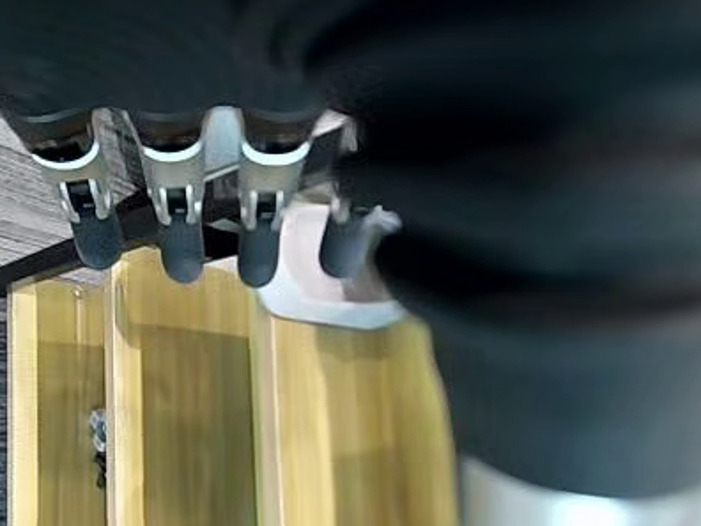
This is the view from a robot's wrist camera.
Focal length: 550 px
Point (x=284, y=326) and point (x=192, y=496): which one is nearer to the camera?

Closer: point (x=284, y=326)

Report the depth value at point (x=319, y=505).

Looks like 0.446 m.

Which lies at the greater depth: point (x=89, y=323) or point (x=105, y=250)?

Point (x=89, y=323) is deeper.

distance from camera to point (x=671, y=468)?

0.068 m.

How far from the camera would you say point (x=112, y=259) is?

Depth: 0.162 m.

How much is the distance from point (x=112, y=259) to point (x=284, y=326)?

0.279 m

